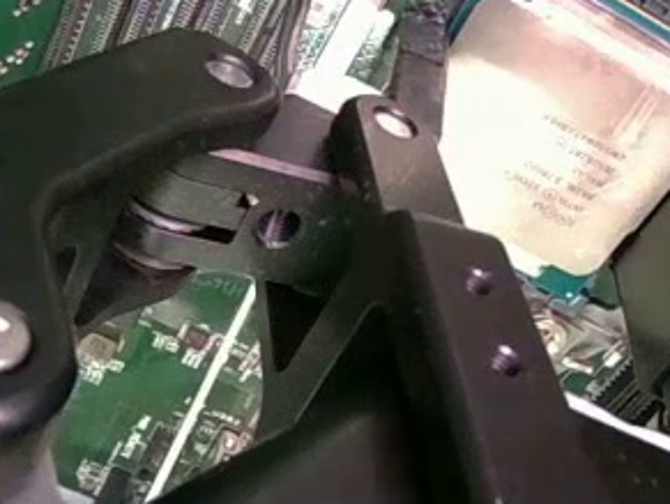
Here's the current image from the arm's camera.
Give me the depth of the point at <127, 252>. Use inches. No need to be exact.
4in

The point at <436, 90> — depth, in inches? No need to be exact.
5in

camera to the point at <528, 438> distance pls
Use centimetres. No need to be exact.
7cm

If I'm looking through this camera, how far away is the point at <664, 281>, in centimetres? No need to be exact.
13cm

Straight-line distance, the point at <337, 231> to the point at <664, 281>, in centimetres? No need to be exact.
6cm

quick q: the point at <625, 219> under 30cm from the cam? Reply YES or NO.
YES

